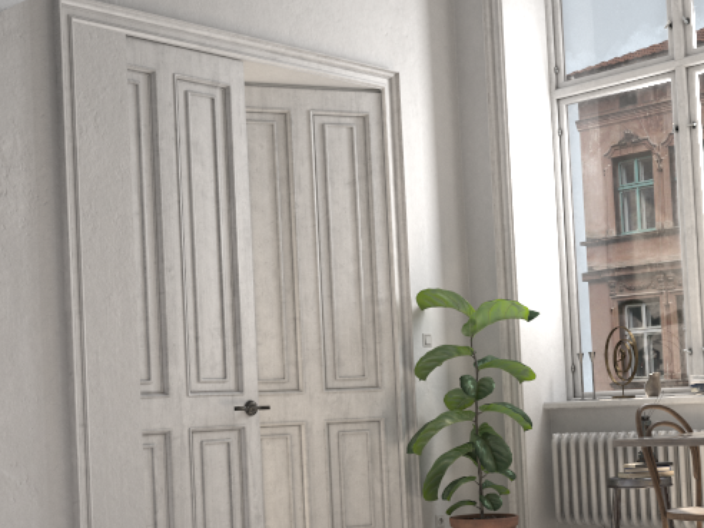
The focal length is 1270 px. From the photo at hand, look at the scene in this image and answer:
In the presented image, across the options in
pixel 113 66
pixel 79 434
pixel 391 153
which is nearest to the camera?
pixel 79 434

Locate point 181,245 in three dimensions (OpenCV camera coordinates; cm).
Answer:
(-85, -9, 631)

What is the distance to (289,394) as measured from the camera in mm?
7083

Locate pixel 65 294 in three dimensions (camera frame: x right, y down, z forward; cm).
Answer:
(-131, 14, 574)

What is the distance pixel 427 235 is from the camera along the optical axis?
25.3 feet

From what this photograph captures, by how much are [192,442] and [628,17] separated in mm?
3777

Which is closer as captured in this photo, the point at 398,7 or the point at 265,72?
the point at 265,72

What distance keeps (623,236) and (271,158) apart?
2.22 metres

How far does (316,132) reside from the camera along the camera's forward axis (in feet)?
24.2

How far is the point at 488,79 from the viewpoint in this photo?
25.8 feet

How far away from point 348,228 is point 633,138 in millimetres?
1840

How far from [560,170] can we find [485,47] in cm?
90

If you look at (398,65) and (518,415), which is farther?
(398,65)

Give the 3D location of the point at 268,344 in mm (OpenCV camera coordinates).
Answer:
(-470, 450, 7091)

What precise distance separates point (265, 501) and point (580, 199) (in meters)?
2.77

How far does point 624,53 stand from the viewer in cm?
787

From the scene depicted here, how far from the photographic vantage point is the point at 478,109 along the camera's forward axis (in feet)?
26.1

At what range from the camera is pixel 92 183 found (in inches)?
234

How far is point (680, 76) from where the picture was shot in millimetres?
7554

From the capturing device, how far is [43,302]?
565 cm

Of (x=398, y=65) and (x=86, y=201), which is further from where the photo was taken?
(x=398, y=65)

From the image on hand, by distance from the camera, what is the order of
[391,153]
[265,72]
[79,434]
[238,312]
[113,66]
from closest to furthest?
[79,434] < [113,66] < [238,312] < [265,72] < [391,153]

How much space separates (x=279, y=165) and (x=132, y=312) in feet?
5.27
